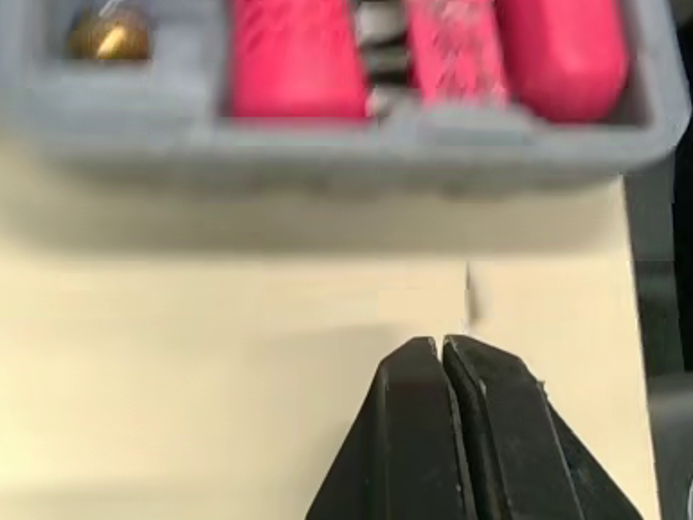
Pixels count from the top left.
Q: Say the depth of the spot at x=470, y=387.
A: I'd say 7.4 centimeters.
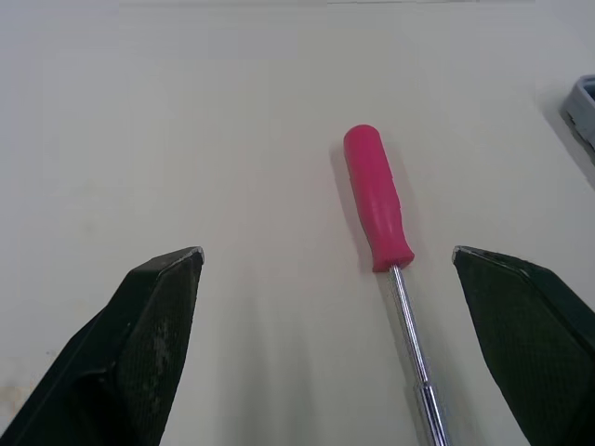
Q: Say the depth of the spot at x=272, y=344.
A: I'd say 16.4 centimeters.
